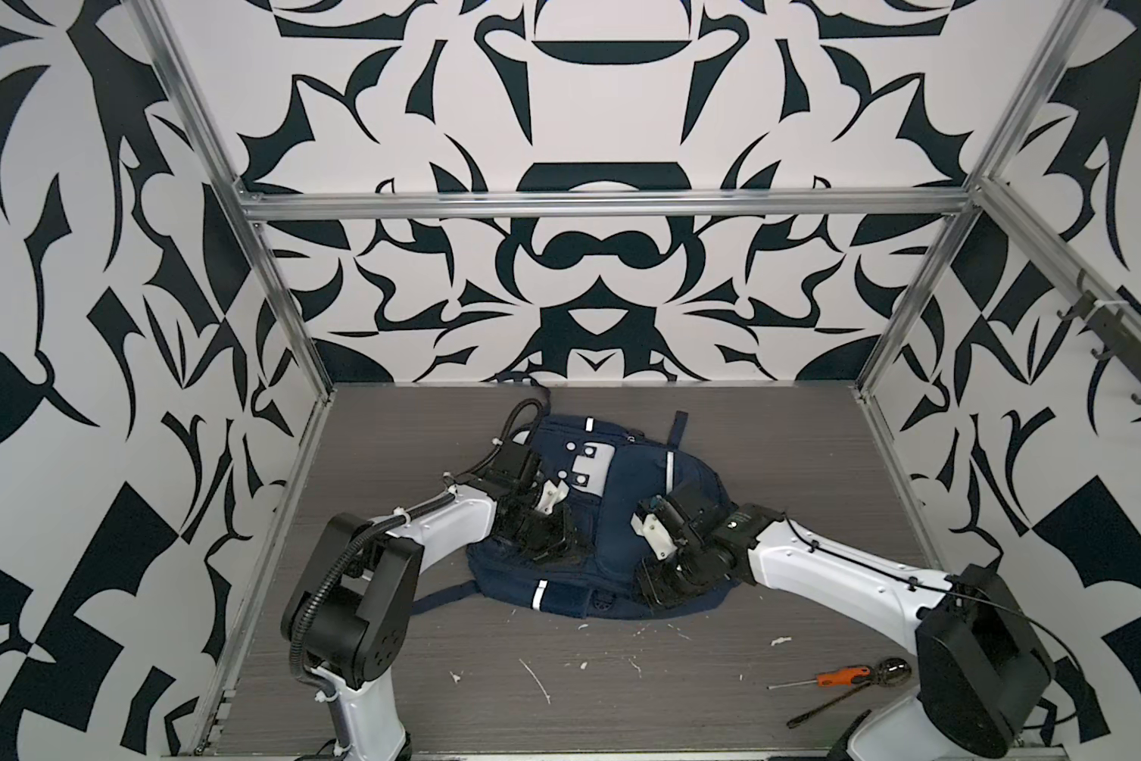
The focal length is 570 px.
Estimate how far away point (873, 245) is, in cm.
103.9
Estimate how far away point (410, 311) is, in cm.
114.9
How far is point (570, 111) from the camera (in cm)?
86.7
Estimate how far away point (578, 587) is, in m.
0.902
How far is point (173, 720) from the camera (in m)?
0.812
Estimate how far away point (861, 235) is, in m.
1.029
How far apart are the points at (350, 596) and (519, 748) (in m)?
0.419
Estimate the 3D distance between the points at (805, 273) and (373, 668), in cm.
100.0
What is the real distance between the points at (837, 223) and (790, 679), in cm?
77.1
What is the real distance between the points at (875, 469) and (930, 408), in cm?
14.7
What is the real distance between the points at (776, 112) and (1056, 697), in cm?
93.2
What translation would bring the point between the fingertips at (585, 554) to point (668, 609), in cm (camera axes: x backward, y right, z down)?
3.9, 12.6, 7.7
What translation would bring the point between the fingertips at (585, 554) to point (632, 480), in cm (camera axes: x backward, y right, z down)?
-6.6, 8.2, -11.4
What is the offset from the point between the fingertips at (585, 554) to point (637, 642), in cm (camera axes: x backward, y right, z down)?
2.4, 7.9, 13.2
